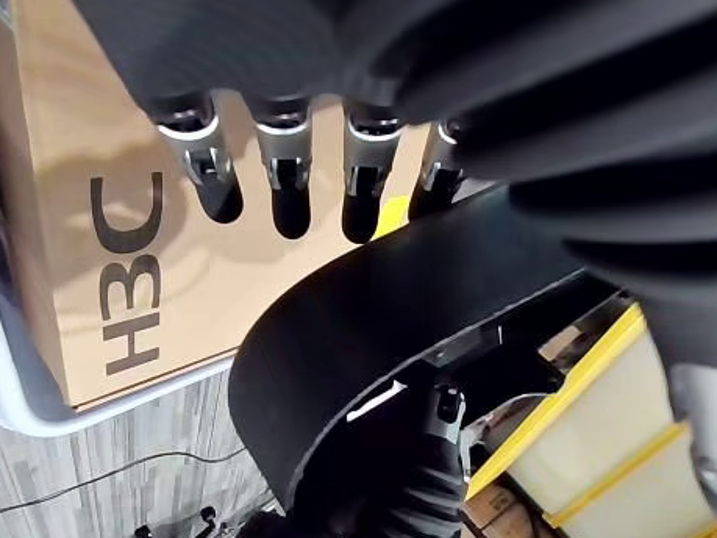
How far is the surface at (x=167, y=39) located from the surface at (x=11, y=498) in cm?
163.3 centimeters
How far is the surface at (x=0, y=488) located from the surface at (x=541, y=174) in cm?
160.2 centimeters
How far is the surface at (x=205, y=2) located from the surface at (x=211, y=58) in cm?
1.1 centimeters
